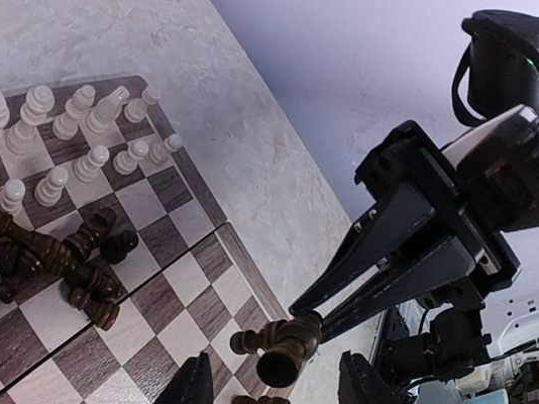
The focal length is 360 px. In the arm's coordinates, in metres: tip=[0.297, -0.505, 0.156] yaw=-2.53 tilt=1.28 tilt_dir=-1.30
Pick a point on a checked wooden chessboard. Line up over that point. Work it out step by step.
Checked wooden chessboard: at (32, 370)
Going straight down, the gripper lands at: (106, 386)
Error right in the image ≈ -0.041 m
Error up in the image ≈ -0.002 m
Image right, in the arm's axes = (cos(yaw), sin(yaw)) = (cos(-2.53), sin(-2.53)) = (-0.819, -0.574)
Image up, in the arm's axes = (-sin(yaw), cos(yaw)) = (0.574, -0.819)
Move = error right × image right + error up × image up = -0.041 × (-0.819, -0.574) + (-0.002) × (0.574, -0.819) = (0.032, 0.025) m
New position = tip + move = (0.297, -0.505) + (0.032, 0.025) = (0.329, -0.480) m
Length of the move = √(0.032² + 0.025²) = 0.041 m
Lined up to begin with (within 0.02 m)? 0.041 ≥ 0.02, so no
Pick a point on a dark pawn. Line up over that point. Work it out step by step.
Dark pawn: at (115, 248)
Going straight down, the gripper lands at: (106, 386)
Error right in the image ≈ -0.016 m (measured in the arm's xy plane; from this camera angle, the point appears right of the landing spot)
Error up in the image ≈ 0.073 m
Image right, in the arm's axes = (cos(yaw), sin(yaw)) = (cos(-2.53), sin(-2.53)) = (-0.819, -0.574)
Image up, in the arm's axes = (-sin(yaw), cos(yaw)) = (0.574, -0.819)
Move = error right × image right + error up × image up = -0.016 × (-0.819, -0.574) + 0.073 × (0.574, -0.819) = (0.055, -0.051) m
New position = tip + move = (0.297, -0.505) + (0.055, -0.051) = (0.352, -0.556) m
Length of the move = √(0.055² + (-0.051)²) = 0.075 m
Lined up to begin with (within 0.02 m)? 0.075 ≥ 0.02, so no
